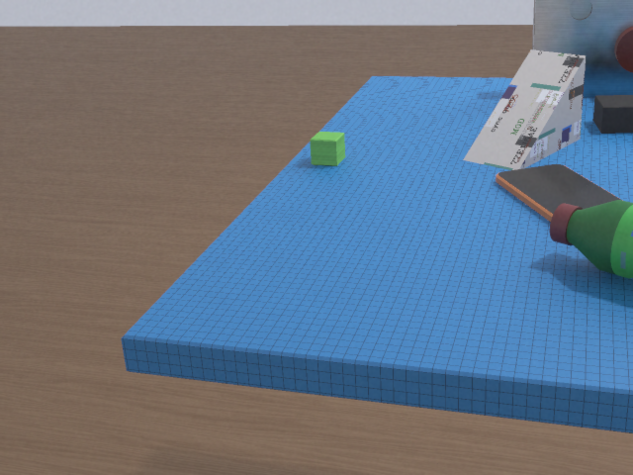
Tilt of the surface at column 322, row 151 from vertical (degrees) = 0 deg
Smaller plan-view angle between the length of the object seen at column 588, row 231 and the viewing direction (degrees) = 45 deg
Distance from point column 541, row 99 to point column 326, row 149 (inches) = 9in
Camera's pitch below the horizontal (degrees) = 24 deg
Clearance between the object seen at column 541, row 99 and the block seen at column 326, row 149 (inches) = 5in
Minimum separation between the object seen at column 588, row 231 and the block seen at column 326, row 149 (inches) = 11in
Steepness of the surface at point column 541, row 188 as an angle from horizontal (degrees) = 0 deg
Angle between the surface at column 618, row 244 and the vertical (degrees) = 14 deg
